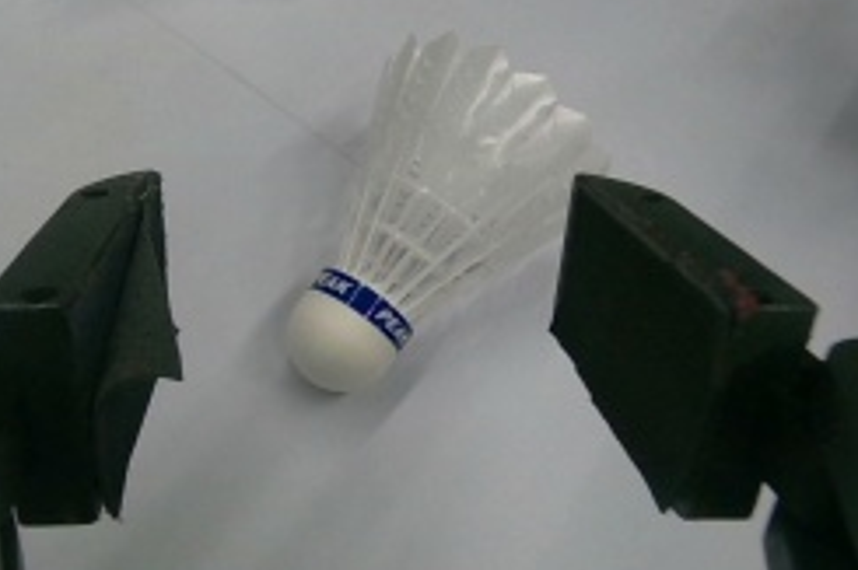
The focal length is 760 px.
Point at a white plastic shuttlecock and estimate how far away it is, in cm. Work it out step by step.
Pixel: (478, 145)
Edge pixels: (314, 383), (526, 74)
Span in pixels = √((526 - 314)² + (383 - 74)²) = 375 px
Actual span ≈ 8.2 cm
Distance from the camera = focal length · actual span / span in pixels = 760 · 8.2 / 375 = 16.6 cm
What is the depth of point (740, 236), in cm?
23.0
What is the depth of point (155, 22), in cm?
22.6
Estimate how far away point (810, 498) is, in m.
0.073
